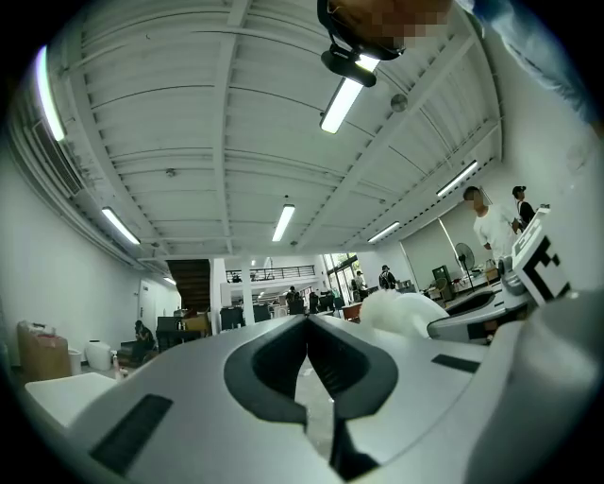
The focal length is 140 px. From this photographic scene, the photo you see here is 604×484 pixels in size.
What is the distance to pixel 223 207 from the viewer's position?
2091mm

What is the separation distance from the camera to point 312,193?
2438 mm

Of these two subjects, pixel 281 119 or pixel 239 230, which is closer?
pixel 281 119

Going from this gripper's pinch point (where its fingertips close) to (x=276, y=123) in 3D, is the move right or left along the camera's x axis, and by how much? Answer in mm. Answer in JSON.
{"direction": "left", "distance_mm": 296}

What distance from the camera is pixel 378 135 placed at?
1.489m

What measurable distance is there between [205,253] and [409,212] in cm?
593.3

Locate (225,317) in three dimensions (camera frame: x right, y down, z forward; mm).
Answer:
(-1952, 1843, 3069)

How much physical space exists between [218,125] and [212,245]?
10.160 feet

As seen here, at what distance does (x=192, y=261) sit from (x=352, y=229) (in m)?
4.861

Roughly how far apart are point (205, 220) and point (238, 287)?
4.685 metres

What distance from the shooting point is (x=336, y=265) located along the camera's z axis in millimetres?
6467

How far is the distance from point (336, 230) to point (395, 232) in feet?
9.329

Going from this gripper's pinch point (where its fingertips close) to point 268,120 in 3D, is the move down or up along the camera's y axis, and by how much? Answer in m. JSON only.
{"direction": "up", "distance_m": 1.370}

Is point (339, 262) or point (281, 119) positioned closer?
point (281, 119)

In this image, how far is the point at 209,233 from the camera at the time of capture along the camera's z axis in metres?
2.909

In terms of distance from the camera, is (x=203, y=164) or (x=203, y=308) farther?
(x=203, y=308)

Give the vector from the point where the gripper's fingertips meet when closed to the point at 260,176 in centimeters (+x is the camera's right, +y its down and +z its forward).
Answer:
(-61.9, -101.9, 178.9)

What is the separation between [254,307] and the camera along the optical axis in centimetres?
347.4

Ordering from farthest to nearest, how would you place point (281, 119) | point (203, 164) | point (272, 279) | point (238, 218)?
point (272, 279), point (238, 218), point (203, 164), point (281, 119)

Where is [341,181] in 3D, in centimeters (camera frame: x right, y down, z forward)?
(64.3, -104.6, 228.0)

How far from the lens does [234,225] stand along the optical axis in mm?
2849

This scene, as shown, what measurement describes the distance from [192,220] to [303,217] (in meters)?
2.311

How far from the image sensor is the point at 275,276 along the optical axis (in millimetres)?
6160

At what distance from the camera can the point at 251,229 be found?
3112mm

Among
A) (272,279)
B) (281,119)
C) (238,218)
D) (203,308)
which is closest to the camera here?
(281,119)

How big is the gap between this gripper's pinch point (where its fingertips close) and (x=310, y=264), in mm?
6709

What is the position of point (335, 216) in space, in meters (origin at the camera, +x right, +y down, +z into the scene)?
(0.752, -0.640, 3.262)
